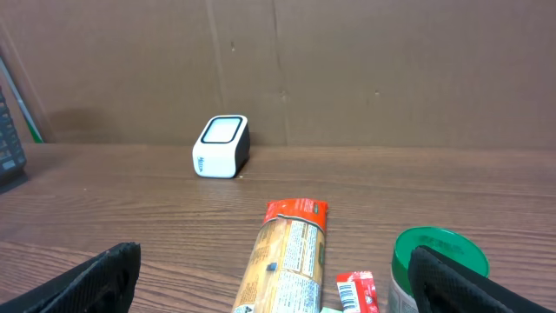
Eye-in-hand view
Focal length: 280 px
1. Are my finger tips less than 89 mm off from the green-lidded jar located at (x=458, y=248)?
nope
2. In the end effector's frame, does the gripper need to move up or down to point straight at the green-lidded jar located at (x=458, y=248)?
down
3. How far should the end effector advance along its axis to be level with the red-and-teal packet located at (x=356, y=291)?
103 mm
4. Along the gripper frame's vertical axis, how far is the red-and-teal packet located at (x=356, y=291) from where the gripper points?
down by 140 mm
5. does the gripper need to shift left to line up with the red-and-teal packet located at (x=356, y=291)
nope
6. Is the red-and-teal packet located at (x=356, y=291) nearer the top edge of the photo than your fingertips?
nope
